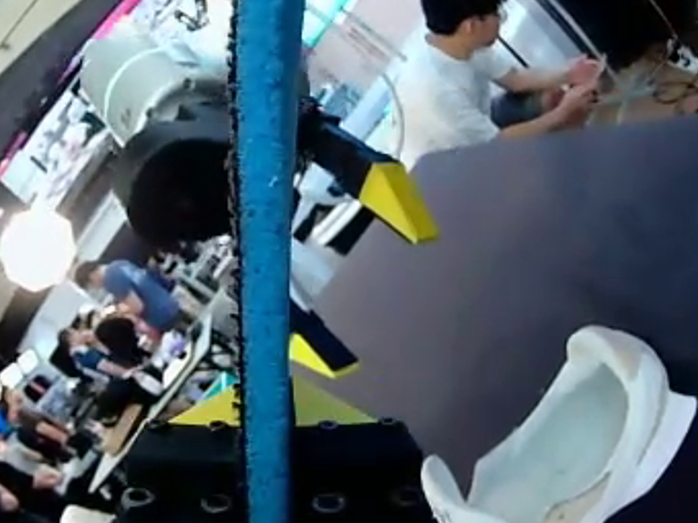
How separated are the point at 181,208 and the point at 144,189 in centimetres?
2.5

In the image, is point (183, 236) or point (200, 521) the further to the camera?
point (183, 236)

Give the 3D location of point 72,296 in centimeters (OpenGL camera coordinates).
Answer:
(-427.3, -65.8, -582.3)

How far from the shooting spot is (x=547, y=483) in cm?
22.8

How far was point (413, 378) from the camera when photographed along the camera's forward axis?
0.559 meters

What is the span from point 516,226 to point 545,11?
1.535 m

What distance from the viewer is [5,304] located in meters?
5.569

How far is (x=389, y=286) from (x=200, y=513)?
73.4 centimetres

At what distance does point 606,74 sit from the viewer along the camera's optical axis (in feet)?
5.435

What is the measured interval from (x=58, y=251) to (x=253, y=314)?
5.677 metres

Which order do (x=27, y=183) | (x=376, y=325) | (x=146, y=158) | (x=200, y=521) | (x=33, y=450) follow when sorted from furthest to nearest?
1. (x=27, y=183)
2. (x=33, y=450)
3. (x=376, y=325)
4. (x=146, y=158)
5. (x=200, y=521)

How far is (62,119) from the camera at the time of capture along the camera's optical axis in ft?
16.586

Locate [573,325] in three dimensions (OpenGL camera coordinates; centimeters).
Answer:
(22.7, -6.8, -39.2)

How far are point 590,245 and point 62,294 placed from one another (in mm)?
7153

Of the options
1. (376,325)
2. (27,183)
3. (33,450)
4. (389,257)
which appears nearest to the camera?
(376,325)

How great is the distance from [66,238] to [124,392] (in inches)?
144.76

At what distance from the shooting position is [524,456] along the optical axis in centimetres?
25.1

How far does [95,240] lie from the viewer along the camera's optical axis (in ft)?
19.874

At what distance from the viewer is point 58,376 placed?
6.093m

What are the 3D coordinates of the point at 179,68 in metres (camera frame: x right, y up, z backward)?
(-0.125, 0.145, -0.286)

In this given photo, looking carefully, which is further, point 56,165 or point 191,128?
point 56,165

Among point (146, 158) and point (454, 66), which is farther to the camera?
point (454, 66)

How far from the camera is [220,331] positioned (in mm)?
2455
